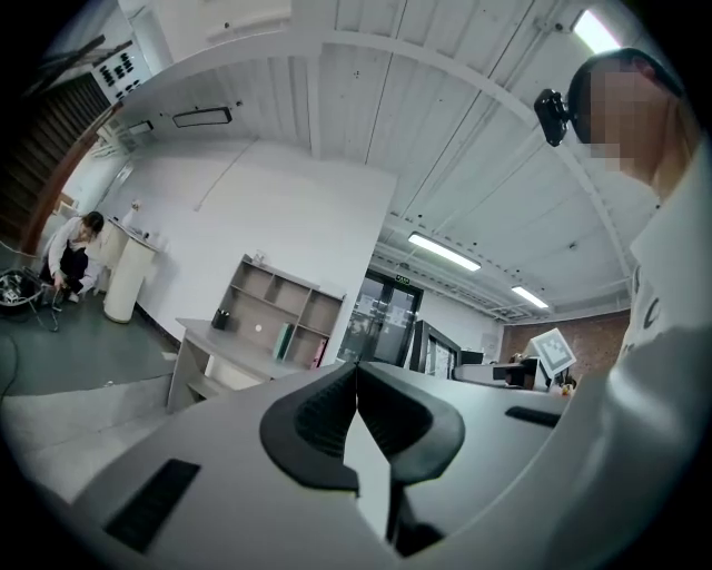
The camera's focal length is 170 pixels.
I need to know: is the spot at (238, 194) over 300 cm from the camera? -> No.
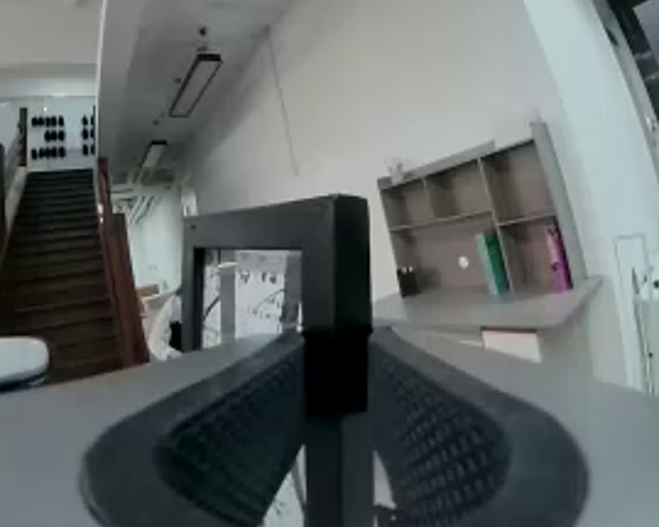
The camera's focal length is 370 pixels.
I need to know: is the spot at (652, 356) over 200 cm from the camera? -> No.
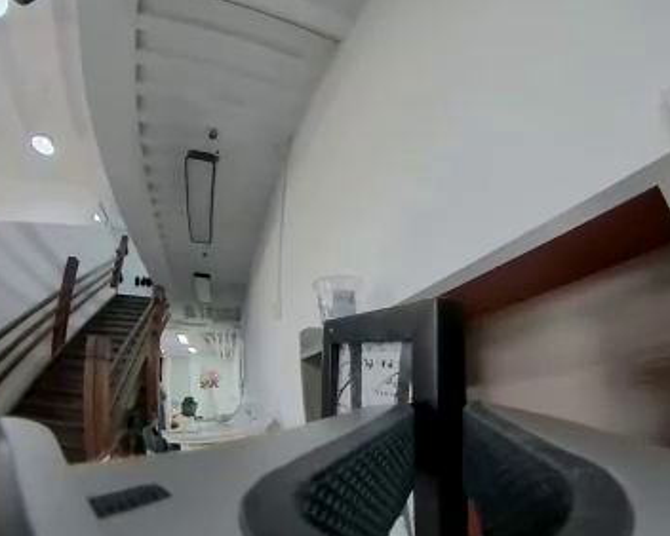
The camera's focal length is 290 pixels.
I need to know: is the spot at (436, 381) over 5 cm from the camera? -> Yes.
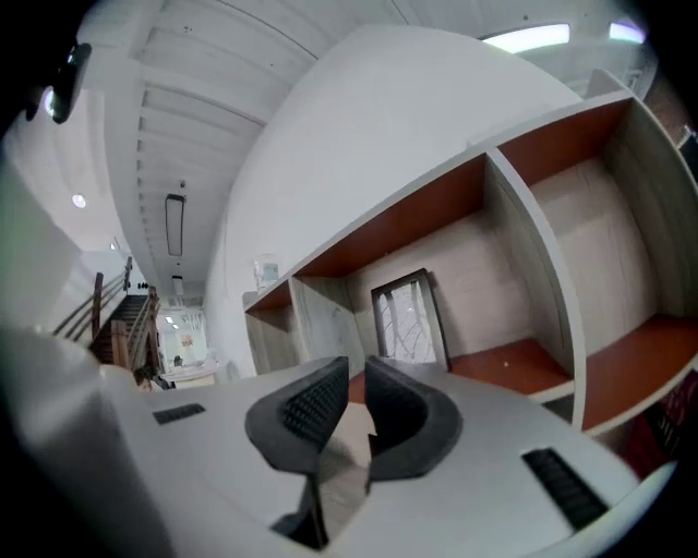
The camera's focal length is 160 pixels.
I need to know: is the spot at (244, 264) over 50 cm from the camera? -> Yes.
